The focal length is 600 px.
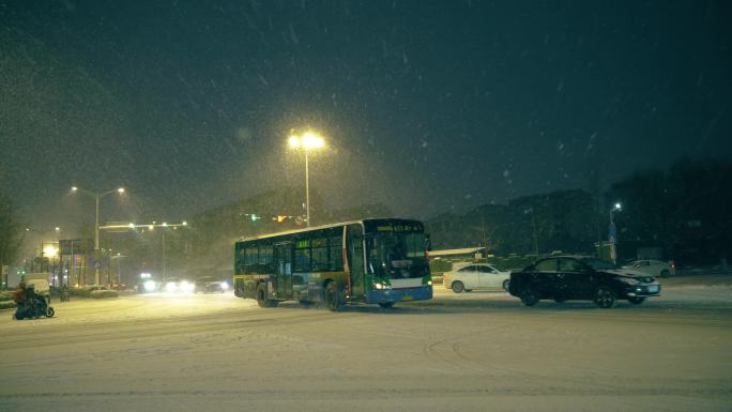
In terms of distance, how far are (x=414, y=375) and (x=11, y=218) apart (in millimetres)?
41195

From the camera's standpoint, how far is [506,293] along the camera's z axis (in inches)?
1185

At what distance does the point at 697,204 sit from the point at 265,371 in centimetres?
6038

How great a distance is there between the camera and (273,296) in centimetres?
2595

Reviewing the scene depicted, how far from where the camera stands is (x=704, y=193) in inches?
2328

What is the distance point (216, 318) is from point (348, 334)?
27.0 feet

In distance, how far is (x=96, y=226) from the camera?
151ft

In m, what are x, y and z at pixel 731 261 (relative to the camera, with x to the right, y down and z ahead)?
(36.37, 5.54, 60.09)

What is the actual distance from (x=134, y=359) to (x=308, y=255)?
40.9 feet

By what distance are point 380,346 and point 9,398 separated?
6.35 meters

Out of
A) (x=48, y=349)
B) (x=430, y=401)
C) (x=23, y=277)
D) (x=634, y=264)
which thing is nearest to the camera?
(x=430, y=401)

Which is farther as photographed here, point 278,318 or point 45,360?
point 278,318

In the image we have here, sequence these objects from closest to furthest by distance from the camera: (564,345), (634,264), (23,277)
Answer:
(564,345)
(23,277)
(634,264)

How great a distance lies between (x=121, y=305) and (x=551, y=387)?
104ft

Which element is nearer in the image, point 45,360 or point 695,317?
point 45,360

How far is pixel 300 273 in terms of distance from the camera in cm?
2403

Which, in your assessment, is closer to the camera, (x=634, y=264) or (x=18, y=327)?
(x=18, y=327)

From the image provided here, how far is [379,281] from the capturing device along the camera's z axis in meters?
20.3

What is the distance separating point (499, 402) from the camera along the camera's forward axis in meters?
6.81

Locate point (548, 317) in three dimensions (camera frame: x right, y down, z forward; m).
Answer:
(4.91, 3.00, 16.27)

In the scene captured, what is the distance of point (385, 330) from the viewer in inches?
583

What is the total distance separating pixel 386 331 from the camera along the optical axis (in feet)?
47.7

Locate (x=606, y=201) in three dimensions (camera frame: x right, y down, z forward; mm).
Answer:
(27104, -483, 68125)
